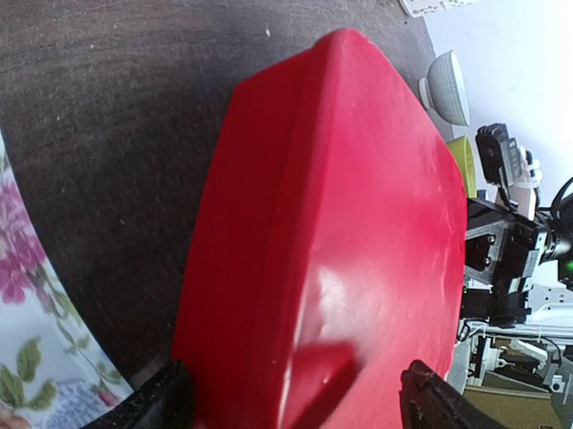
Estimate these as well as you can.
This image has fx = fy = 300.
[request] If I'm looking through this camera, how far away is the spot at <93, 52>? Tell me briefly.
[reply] Depth: 3.2 in.
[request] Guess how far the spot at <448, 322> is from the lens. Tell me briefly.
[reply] 6.5 in, roughly.
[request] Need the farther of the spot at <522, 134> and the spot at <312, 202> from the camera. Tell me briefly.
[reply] That would be the spot at <522, 134>.
